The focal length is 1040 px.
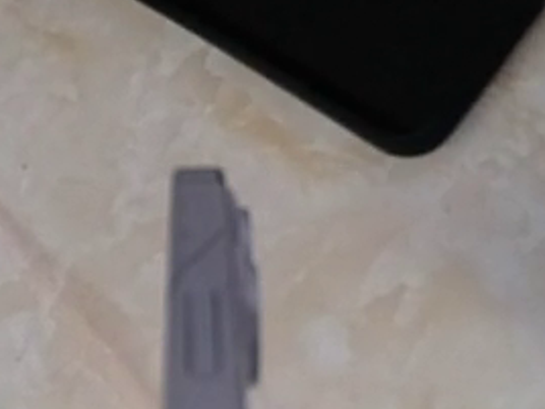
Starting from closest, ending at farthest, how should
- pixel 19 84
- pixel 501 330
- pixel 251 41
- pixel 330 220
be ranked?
1. pixel 501 330
2. pixel 330 220
3. pixel 251 41
4. pixel 19 84

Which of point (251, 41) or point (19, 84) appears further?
point (19, 84)

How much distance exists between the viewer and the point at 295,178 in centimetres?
30.8

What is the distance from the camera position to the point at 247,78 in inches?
12.96

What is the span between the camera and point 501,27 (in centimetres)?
29.7

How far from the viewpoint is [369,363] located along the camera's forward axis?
27.9 cm

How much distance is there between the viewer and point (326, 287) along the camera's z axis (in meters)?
0.292

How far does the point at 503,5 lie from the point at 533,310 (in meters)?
0.091

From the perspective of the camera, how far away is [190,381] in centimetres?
9.9

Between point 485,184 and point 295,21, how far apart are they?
84 mm

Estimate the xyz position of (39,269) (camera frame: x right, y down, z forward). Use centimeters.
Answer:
(-7.6, 2.1, 33.1)

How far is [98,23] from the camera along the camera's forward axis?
1.187ft

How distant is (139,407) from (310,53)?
0.392 feet

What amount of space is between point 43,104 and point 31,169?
25 mm

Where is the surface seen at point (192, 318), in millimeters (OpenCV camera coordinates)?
(-9, 12, 110)

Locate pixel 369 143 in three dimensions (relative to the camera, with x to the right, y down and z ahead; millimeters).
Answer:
(28, -18, 302)

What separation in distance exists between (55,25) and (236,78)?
3.22 inches

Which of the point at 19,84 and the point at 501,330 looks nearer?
the point at 501,330

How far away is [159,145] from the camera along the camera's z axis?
0.332 metres

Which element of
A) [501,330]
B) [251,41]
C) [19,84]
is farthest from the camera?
[19,84]

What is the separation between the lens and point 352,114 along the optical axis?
305 millimetres

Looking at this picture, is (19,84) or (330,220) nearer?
(330,220)

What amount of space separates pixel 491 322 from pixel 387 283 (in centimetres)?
3.1
